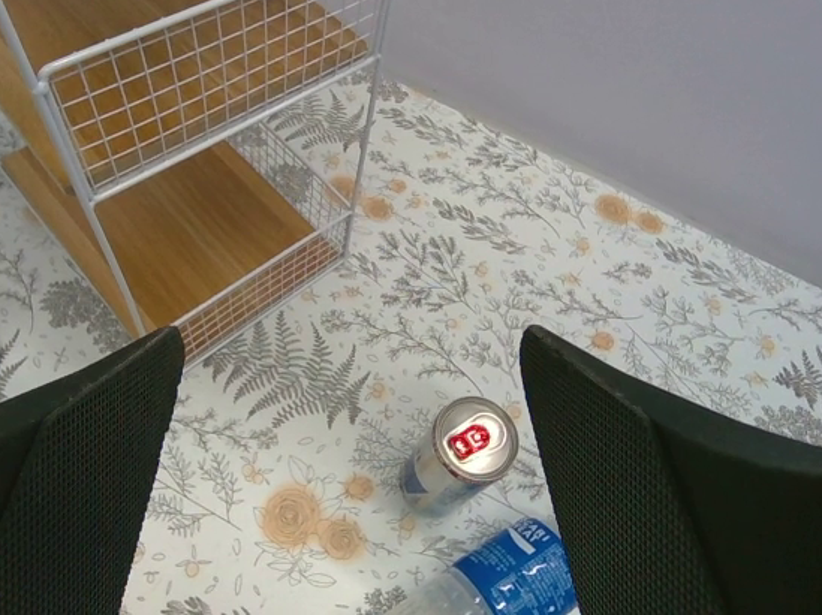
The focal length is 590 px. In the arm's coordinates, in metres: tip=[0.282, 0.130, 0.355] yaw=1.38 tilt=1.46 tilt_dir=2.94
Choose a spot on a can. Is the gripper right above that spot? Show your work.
Can: at (466, 454)
Spot straight below the gripper: (312, 542)
Offset right in the picture ≈ 0.086 m
Offset up in the picture ≈ 0.031 m
Picture right, in the arm's axes = (cos(yaw), sin(yaw)) = (cos(1.38), sin(1.38)) = (0.190, 0.982)
Picture up, in the arm's axes = (-sin(yaw), cos(yaw)) = (-0.982, 0.190)
Move = offset right × picture right + offset up × picture up = 0.086 × (0.190, 0.982) + 0.031 × (-0.982, 0.190) = (-0.014, 0.090) m
Target = tip + move = (0.282, 0.130) + (-0.014, 0.090) = (0.268, 0.220) m
Distance to move = √((-0.014)² + 0.090²) = 0.091 m
Lined up (within 0.02 m)? 0.091 ≥ 0.02, so no
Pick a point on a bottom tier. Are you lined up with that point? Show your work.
Bottom tier: at (223, 234)
Spot straight below the gripper: (312, 542)
Offset right in the picture ≈ -0.094 m
Offset up in the picture ≈ 0.260 m
Picture right, in the arm's axes = (cos(yaw), sin(yaw)) = (cos(1.38), sin(1.38)) = (0.190, 0.982)
Picture up, in the arm's axes = (-sin(yaw), cos(yaw)) = (-0.982, 0.190)
Move = offset right × picture right + offset up × picture up = -0.094 × (0.190, 0.982) + 0.260 × (-0.982, 0.190) = (-0.273, -0.043) m
Target = tip + move = (0.282, 0.130) + (-0.273, -0.043) = (0.009, 0.087) m
Distance to move = √((-0.273)² + (-0.043)²) = 0.276 m
Lined up (within 0.02 m)? 0.276 ≥ 0.02, so no
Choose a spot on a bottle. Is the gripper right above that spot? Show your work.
Bottle: at (515, 576)
Spot straight below the gripper: (312, 542)
Offset right in the picture ≈ 0.131 m
Offset up in the picture ≈ -0.027 m
Picture right, in the arm's axes = (cos(yaw), sin(yaw)) = (cos(1.38), sin(1.38)) = (0.190, 0.982)
Picture up, in the arm's axes = (-sin(yaw), cos(yaw)) = (-0.982, 0.190)
Move = offset right × picture right + offset up × picture up = 0.131 × (0.190, 0.982) + (-0.027) × (-0.982, 0.190) = (0.051, 0.124) m
Target = tip + move = (0.282, 0.130) + (0.051, 0.124) = (0.333, 0.254) m
Distance to move = √(0.051² + 0.124²) = 0.134 m
Lined up (within 0.02 m)? 0.134 ≥ 0.02, so no
